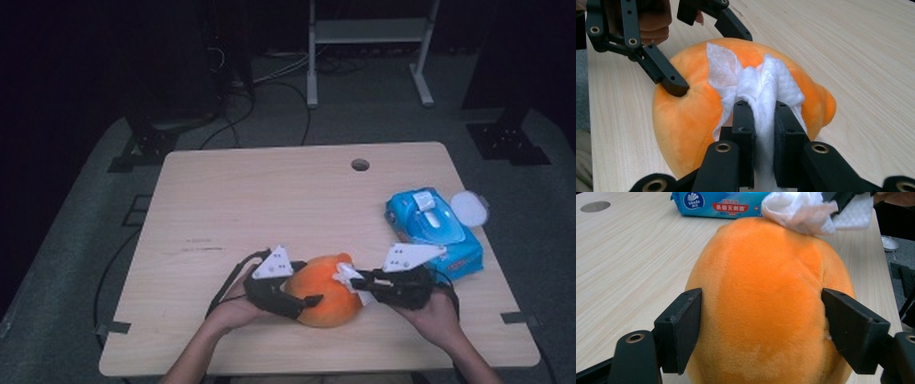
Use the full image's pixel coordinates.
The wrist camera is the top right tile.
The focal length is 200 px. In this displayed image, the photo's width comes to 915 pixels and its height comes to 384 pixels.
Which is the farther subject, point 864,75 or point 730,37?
point 864,75

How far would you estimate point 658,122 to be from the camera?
4.70 inches

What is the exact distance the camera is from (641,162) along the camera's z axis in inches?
7.42

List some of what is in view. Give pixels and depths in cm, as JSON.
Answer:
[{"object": "bunched white wipe", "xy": [765, 81], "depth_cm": 9.8}]

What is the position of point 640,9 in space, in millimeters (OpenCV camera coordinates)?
(-93, -77, 176)

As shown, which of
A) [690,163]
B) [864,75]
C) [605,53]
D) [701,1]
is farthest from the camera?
[605,53]

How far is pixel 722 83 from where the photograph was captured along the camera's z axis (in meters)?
0.111

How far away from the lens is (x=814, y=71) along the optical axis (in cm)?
27.8

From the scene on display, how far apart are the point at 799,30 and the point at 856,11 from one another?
143 millimetres

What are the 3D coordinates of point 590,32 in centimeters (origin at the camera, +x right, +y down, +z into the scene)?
(-10.2, -4.2, 12.7)

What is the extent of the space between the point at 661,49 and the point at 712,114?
0.252 metres

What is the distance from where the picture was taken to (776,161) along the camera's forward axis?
8.0cm

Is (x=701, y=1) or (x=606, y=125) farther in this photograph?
(x=606, y=125)

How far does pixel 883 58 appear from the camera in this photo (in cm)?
29.9

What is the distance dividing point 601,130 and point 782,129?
22.0 cm

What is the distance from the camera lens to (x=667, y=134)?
0.354ft

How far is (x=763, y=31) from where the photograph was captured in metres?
0.344

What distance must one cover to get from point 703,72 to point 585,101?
4.339 feet
